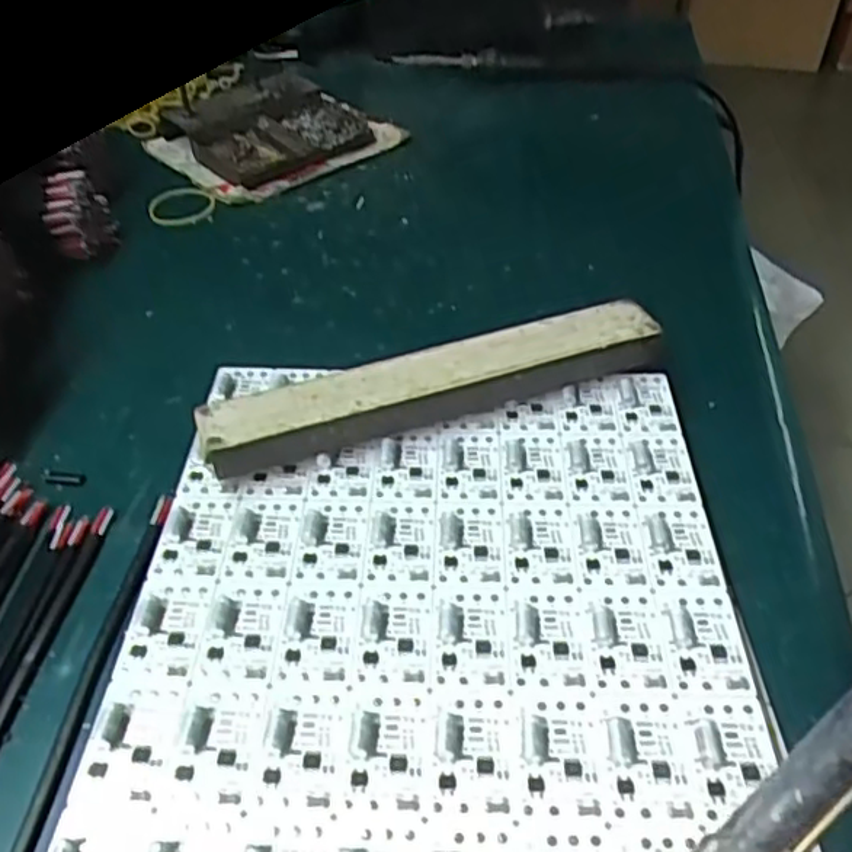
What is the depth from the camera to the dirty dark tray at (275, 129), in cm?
59.5
